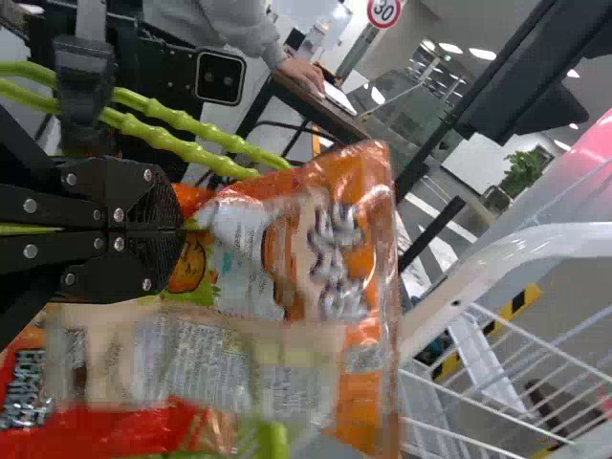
quick check: point (491,253) or point (482,376) closer to cam?
point (491,253)
How far is point (532,285) from where the picture was taken? Measure in m. No need to be exact. Just the number.
1.8
Is point (41,125) at less than 0.9 metres from the camera? Yes or no?
no
Point (545,121) — depth? Measure in m. No need to be exact. Just the number.
1.5
please estimate depth for point (475,119)
Measure in m. No need to be exact. Just the number.
1.5
Depth of point (473,337) from the viewer? Measure in m. No need to be exact. Just the number.
1.7
